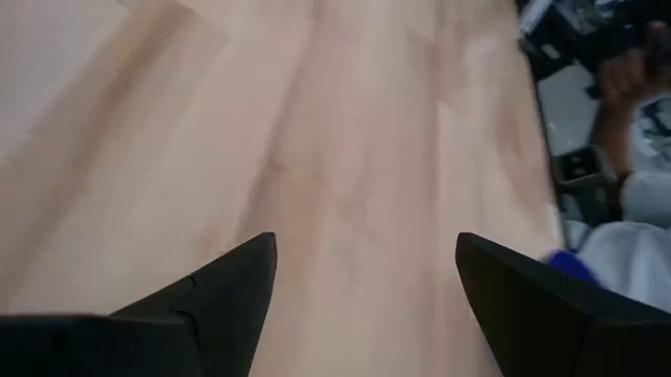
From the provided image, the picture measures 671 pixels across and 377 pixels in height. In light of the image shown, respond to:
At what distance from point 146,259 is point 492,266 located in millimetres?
136

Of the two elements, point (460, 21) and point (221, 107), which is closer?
point (221, 107)

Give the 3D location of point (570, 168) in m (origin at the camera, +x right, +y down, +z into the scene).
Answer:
(0.277, -0.028, 0.401)

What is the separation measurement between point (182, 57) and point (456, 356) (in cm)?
25.5

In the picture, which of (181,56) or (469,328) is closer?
(181,56)

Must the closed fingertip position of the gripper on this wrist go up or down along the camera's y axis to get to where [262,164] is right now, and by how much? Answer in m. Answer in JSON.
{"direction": "up", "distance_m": 0.034}

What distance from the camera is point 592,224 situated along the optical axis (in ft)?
1.27

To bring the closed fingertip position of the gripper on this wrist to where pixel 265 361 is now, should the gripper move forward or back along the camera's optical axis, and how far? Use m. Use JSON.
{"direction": "forward", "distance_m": 0.049}

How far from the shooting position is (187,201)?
16.3cm

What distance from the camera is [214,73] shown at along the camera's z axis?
197mm

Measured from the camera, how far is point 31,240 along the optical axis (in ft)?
0.41

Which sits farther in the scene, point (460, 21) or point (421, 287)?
point (460, 21)

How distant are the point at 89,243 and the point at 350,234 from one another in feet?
0.44

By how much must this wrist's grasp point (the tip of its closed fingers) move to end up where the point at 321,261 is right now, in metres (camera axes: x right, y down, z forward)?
(-0.020, 0.021, 0.085)

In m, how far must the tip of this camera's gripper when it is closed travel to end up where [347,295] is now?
0.10

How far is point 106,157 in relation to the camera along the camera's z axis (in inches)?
5.89

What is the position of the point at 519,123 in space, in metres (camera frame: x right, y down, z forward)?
(0.232, -0.088, 0.432)

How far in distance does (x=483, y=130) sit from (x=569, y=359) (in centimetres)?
34.1

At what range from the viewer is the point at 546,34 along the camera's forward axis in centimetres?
68.9

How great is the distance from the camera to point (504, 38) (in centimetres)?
51.6

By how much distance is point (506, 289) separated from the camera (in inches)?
3.16

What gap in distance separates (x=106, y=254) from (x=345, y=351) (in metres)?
0.12

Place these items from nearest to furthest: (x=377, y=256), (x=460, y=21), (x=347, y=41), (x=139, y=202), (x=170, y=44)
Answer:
(x=139, y=202) < (x=170, y=44) < (x=377, y=256) < (x=347, y=41) < (x=460, y=21)

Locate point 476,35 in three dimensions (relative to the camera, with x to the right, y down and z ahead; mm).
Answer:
(186, -211, 454)

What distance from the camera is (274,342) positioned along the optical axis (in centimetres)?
16.3

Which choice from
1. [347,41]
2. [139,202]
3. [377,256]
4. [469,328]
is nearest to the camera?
[139,202]

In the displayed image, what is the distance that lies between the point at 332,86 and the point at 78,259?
18.8 cm
